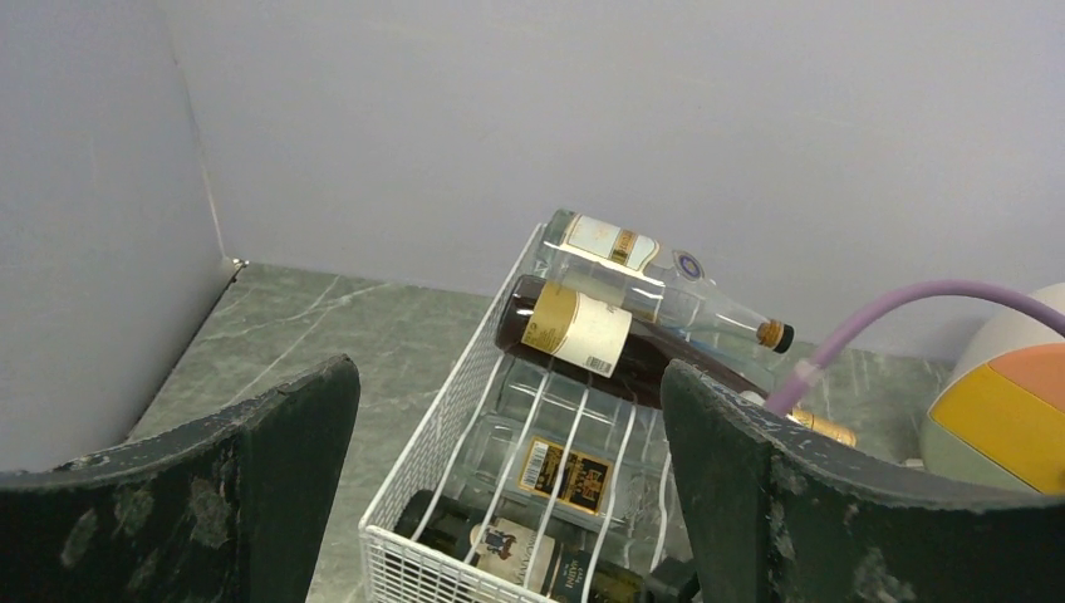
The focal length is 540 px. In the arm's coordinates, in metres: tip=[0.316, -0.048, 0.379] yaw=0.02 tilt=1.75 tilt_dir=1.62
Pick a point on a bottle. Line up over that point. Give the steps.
Bottle: at (597, 258)
Spot straight below the gripper: below the image
Gap right in the image ≈ 0.095 m
Gap up in the image ≈ 0.309 m
Image right, in the arm's axes = (cos(yaw), sin(yaw)) = (cos(0.02), sin(0.02)) = (1.000, 0.020)
Image up, in the arm's axes = (-sin(yaw), cos(yaw)) = (-0.020, 1.000)
Move = gap right × image right + gap up × image up = 0.095 × (1.000, 0.020) + 0.309 × (-0.020, 1.000) = (0.089, 0.311) m
Target = tip + move = (0.316, -0.048) + (0.089, 0.311) = (0.405, 0.263) m
Distance to move = √(0.089² + 0.311²) = 0.323 m
Lined up before moving (within 0.02 m)? 0.323 ≥ 0.02, so no
